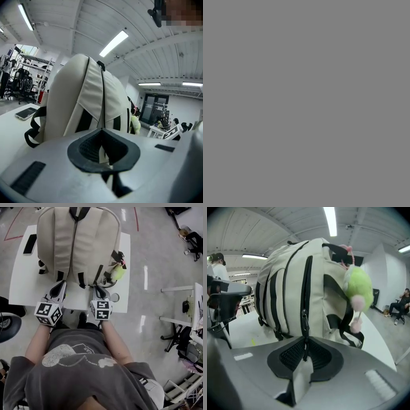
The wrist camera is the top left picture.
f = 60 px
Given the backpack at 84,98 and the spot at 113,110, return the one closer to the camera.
backpack at 84,98
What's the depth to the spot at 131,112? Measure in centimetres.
30.5
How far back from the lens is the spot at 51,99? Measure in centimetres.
11.8
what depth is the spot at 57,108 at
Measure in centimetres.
11.8
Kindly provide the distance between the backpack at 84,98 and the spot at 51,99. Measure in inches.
3.3
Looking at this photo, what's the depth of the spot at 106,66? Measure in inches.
111.5
